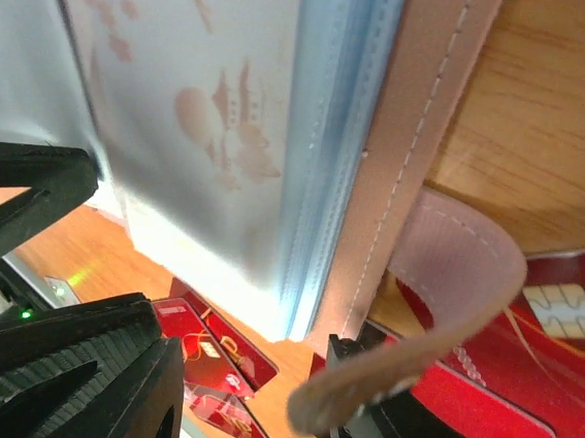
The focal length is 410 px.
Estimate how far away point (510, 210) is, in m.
0.061
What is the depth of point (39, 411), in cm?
8.8
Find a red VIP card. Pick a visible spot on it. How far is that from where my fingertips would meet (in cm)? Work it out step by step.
Where the fingertips would meet: pixel (254, 359), depth ≈ 9.5 cm
Red VIP card: pixel (256, 367), depth ≈ 15.7 cm
Ahead = object depth - fingertip depth = 15.7 - 9.5 = 6.2 cm
Right of the fingertips ≈ 0.1 cm
Down from the fingertips ≈ 2.5 cm
Straight-line distance = √(ahead² + right² + down²) = √(6.2² + 0.1² + 2.5²) = 6.7 cm
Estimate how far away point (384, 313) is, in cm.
9.2
